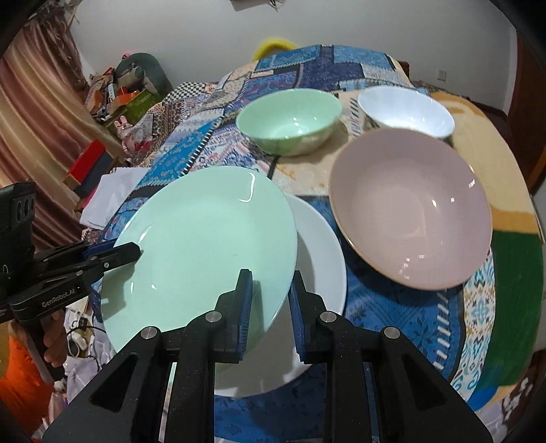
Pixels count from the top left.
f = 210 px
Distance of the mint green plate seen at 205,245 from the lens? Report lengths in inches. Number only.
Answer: 6.0
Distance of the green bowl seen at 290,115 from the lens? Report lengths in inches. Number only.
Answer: 11.6
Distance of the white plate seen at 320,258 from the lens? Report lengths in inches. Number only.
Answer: 6.2
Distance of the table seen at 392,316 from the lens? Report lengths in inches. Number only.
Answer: 5.1
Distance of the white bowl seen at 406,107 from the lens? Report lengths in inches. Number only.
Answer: 9.2
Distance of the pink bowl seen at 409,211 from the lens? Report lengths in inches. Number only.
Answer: 6.8
